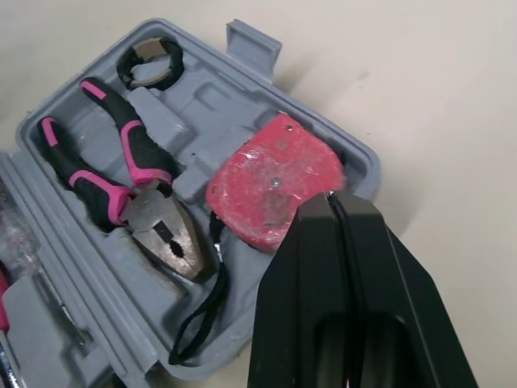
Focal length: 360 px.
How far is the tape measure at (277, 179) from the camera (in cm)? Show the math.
Real size ~ 5.6 cm
Edge pixels: (228, 226), (321, 139)
Size in the image = sqrt((321 - 228)**2 + (226 - 139)**2) = 127 px
Distance = focal length * real size / size in the image = 360 * 5.6 / 127 = 15.9 cm
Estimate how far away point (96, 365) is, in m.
0.150
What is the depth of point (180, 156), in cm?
19.5
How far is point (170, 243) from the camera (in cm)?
16.3
